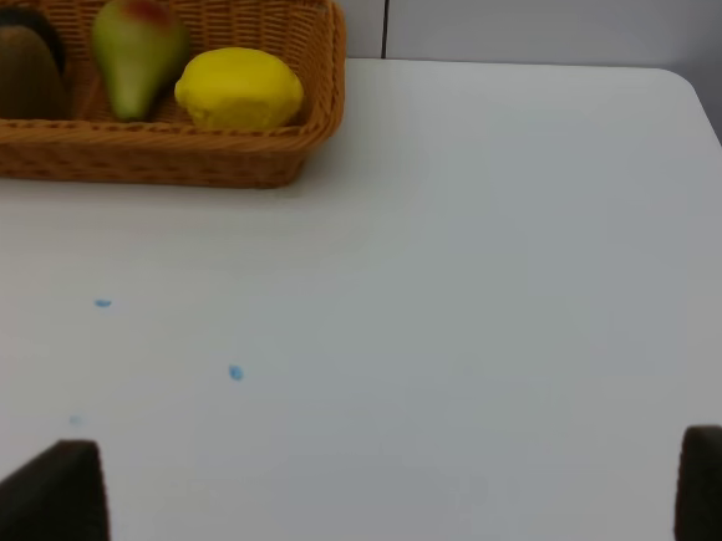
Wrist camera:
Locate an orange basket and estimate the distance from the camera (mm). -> 157,157, 512mm
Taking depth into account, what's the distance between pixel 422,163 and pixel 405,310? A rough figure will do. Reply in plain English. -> Around 147mm, point to point.
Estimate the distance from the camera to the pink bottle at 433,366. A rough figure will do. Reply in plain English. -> I don't see a pink bottle.
